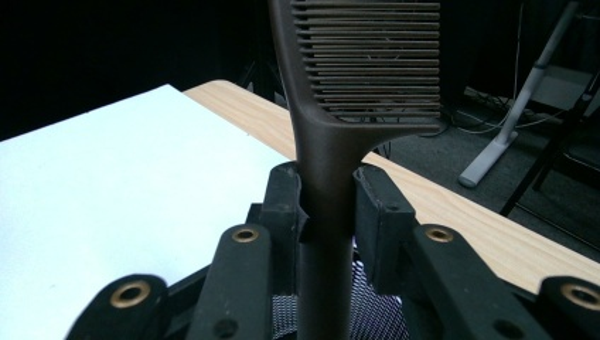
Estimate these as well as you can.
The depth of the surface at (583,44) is 1.108 m.
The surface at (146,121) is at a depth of 0.404 m.
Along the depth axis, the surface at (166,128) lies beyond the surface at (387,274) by 0.322 m.
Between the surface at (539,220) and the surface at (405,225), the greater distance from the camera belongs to the surface at (539,220).
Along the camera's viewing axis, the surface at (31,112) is 0.776 m out.
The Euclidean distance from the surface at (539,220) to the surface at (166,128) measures 1.256 m.
